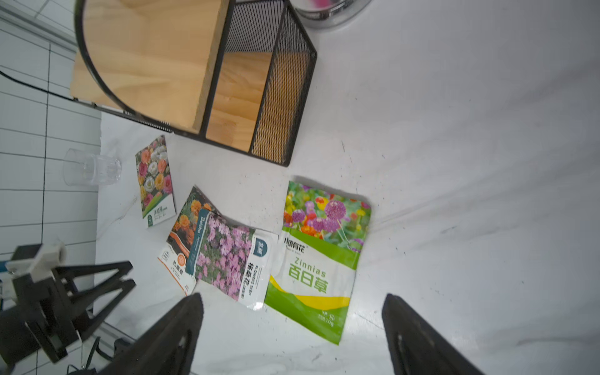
Query: can u tell if the zinnia seed bag at (326, 220) is left or right of gripper
Tell me briefly.
Result: The zinnia seed bag at (326, 220)? right.
Query: How far forward must the end effector still travel before its fingertips come level with the zinnia seed bag at (326, 220) (mm)? No need to be exact. Tell me briefly.
Result: 170 mm.
